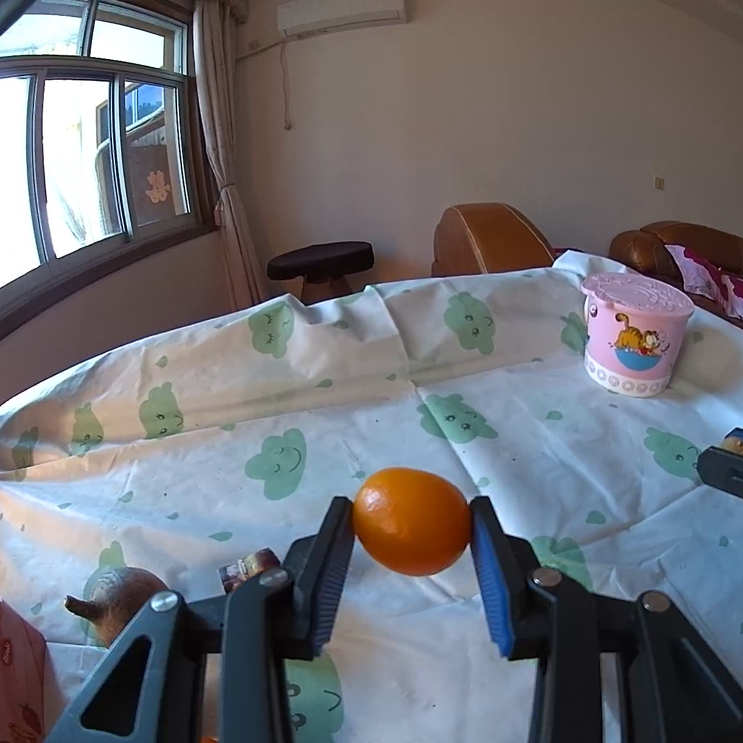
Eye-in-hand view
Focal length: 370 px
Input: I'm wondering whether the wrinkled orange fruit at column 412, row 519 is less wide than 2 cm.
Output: No
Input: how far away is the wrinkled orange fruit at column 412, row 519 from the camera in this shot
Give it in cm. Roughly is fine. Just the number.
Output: 10
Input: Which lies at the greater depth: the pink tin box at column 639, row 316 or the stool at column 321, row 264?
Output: stool
